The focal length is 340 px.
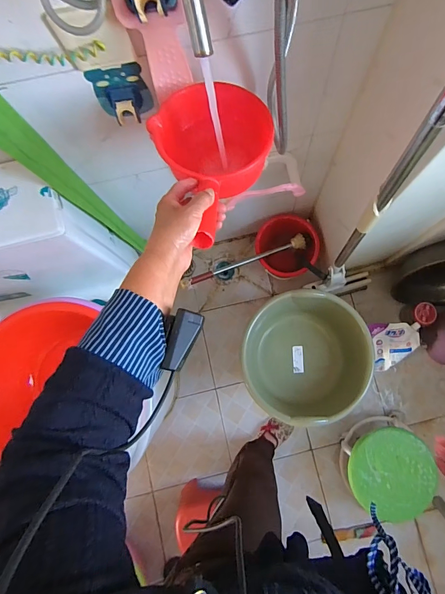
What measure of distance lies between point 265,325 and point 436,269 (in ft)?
2.325

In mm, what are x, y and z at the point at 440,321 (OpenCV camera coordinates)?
(758, 86, 1107)

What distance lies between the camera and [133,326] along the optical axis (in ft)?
1.192

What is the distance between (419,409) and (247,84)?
1189 millimetres

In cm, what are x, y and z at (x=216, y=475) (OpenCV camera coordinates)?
(-1.3, 64.1, 124.7)

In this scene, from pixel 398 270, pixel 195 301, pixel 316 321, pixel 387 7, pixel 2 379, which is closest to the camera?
pixel 387 7

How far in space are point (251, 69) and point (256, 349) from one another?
2.209ft

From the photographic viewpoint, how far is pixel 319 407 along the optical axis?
3.259 feet

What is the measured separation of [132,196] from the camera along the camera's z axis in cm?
90.8

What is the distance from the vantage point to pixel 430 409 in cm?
118.0

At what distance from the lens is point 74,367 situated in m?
0.335

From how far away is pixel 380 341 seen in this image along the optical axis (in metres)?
1.116

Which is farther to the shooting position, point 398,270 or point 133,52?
point 398,270

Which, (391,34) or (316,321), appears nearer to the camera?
(391,34)

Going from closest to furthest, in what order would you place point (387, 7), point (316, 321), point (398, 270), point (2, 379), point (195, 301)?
point (387, 7), point (2, 379), point (316, 321), point (398, 270), point (195, 301)

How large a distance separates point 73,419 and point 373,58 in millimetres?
708

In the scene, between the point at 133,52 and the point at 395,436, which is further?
the point at 395,436

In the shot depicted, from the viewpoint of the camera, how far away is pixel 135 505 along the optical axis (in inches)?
48.65

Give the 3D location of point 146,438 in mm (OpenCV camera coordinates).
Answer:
(-188, 367, 923)

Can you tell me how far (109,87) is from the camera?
0.558 metres

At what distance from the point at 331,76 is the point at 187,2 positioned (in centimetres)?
35.4

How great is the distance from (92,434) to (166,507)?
1114mm

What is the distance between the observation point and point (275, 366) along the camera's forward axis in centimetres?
101.2
